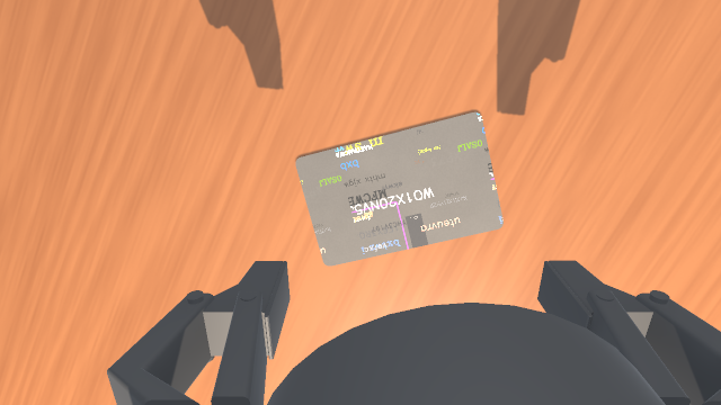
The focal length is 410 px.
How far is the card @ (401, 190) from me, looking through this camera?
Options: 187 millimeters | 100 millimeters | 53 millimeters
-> 187 millimeters
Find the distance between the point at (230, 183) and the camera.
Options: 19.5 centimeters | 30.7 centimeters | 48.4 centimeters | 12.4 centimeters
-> 19.5 centimeters
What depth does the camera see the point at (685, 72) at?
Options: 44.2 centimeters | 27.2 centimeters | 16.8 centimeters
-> 16.8 centimeters
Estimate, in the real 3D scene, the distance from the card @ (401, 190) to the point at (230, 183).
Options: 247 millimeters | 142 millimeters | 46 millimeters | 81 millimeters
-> 81 millimeters
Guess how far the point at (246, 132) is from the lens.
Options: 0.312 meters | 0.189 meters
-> 0.189 meters
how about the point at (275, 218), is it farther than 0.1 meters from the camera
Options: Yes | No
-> Yes
